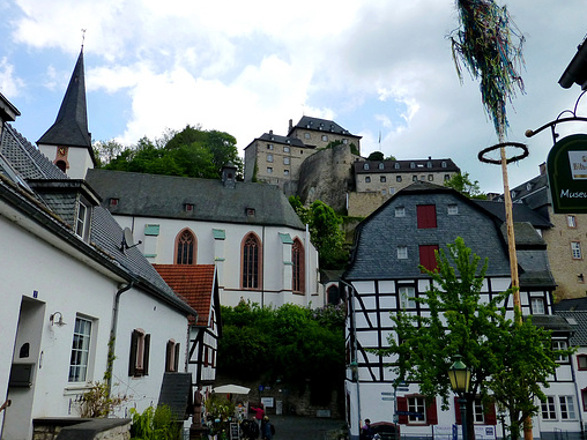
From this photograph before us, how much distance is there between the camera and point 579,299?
36.5 meters

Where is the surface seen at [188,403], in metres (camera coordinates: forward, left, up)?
(14.98, 3.23, -5.67)

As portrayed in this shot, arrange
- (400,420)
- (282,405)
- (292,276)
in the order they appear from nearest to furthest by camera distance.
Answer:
1. (400,420)
2. (282,405)
3. (292,276)

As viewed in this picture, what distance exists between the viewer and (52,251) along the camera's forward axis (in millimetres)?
7502

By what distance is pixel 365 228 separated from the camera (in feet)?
72.5

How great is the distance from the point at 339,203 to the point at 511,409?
207ft

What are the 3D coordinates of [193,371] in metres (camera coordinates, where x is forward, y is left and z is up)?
(18.23, 3.75, -5.68)

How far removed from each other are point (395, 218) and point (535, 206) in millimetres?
36966

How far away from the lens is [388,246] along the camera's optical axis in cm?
2163

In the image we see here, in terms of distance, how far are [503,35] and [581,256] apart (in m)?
44.3

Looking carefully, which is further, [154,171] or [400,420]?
[154,171]

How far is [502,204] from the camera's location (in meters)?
52.2

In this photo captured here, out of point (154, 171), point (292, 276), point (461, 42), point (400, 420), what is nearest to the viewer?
point (461, 42)

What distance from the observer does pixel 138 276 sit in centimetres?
1088

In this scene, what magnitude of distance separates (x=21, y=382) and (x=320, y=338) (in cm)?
2454

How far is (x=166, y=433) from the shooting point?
8.64 meters

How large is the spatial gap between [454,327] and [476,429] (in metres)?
8.56

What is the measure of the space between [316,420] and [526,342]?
1682 cm

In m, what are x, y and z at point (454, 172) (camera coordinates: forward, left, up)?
(79.36, -25.88, 7.60)

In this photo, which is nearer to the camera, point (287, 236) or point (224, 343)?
point (224, 343)

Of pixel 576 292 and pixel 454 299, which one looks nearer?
pixel 454 299

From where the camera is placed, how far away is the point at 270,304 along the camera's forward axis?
4164cm

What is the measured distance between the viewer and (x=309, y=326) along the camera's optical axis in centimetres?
3354
